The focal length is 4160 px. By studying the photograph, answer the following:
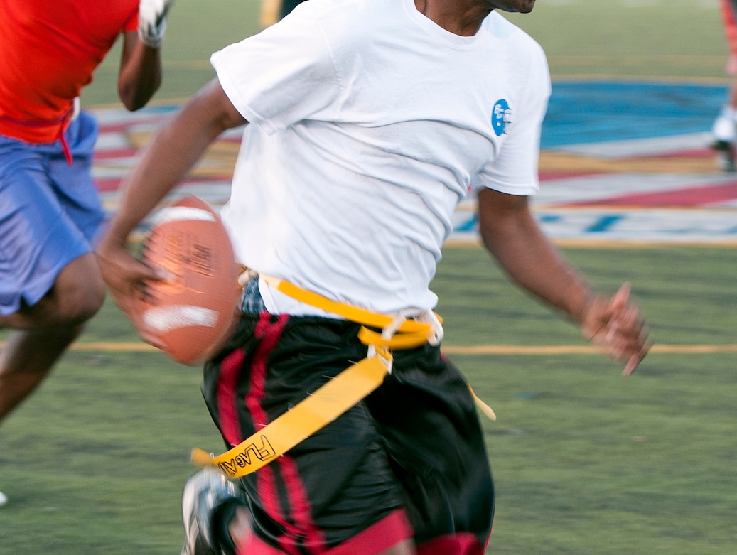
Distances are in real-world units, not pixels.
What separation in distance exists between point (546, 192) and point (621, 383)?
9.36 metres

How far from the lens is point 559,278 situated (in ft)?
29.2

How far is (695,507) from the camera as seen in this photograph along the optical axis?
12774 mm

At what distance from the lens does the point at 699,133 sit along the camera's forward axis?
30766 mm

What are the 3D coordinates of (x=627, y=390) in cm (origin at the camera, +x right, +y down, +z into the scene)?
(99, 43, 1598)

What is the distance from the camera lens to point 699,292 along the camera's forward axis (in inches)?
773

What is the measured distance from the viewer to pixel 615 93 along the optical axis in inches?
1398

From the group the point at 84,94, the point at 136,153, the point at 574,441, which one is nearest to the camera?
the point at 574,441

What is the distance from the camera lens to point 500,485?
13.4 m

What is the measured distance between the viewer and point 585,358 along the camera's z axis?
56.2 feet

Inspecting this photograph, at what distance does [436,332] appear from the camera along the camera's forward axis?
8.56 meters

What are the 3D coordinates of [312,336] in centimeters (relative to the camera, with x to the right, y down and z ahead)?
(-11, 12, 817)

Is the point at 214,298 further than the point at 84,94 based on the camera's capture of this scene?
No

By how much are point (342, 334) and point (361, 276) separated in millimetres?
130

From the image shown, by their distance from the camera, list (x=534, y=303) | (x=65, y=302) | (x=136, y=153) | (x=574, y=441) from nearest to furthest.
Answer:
(x=65, y=302) < (x=574, y=441) < (x=534, y=303) < (x=136, y=153)

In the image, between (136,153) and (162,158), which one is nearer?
(162,158)

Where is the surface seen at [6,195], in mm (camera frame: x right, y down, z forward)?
(-1068, -241, 12312)

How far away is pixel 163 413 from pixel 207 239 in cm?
701

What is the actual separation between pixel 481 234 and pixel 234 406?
1.07m

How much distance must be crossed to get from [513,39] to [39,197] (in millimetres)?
4080

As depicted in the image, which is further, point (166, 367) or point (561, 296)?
point (166, 367)

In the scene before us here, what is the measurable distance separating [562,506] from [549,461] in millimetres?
1091

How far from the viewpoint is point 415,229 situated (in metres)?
8.37
